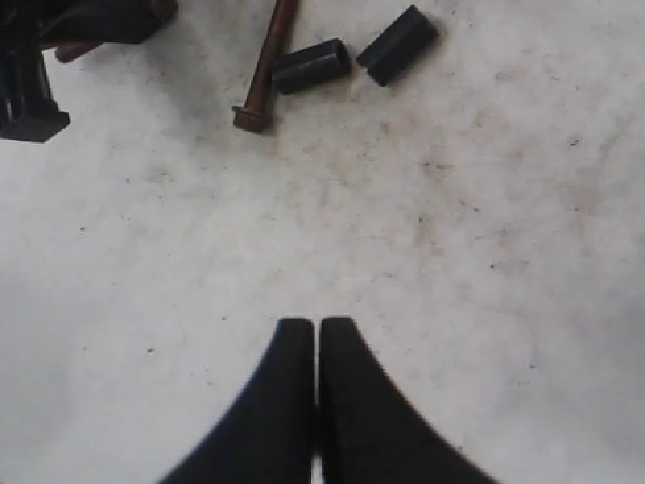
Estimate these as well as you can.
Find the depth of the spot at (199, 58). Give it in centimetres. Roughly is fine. 33
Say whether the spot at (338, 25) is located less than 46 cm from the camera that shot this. yep
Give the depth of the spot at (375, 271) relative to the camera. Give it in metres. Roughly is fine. 0.29
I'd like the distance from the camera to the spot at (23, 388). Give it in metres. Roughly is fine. 0.37
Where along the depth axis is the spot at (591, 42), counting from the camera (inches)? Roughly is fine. 10
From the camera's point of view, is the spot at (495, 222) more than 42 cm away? nope
